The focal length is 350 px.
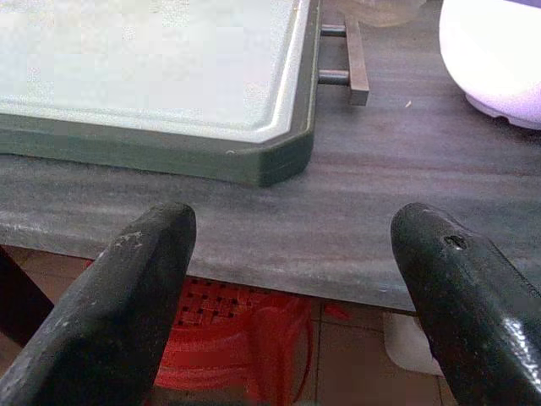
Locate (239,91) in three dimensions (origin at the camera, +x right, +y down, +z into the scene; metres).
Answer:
(-0.019, -0.062, 0.190)

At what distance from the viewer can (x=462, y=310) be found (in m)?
0.067

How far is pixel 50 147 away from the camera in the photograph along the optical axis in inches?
6.57

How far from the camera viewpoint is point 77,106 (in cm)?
17.2

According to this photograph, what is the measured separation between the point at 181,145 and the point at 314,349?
767mm

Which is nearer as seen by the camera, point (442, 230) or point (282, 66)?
point (442, 230)

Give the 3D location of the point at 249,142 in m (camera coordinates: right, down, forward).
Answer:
(-0.011, -0.028, 0.158)

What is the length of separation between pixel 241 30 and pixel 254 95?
0.095 metres

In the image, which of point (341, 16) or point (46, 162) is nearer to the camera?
point (46, 162)

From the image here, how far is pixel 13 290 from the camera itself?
1.263ft

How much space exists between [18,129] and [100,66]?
0.208 feet

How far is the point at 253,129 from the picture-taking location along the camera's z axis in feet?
0.542

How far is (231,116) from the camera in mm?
173

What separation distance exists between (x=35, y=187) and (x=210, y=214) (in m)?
0.085

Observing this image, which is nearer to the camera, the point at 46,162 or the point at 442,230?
the point at 442,230

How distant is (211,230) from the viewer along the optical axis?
152 millimetres

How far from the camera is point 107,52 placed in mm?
216

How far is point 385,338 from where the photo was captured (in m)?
0.817

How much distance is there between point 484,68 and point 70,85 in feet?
0.736

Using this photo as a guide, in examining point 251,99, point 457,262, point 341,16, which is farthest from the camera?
point 341,16

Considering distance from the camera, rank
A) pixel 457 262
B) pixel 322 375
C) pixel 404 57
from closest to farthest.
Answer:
1. pixel 457 262
2. pixel 404 57
3. pixel 322 375

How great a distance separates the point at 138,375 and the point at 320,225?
10.4cm

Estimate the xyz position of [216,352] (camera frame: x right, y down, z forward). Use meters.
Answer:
(-0.062, 0.162, 0.377)
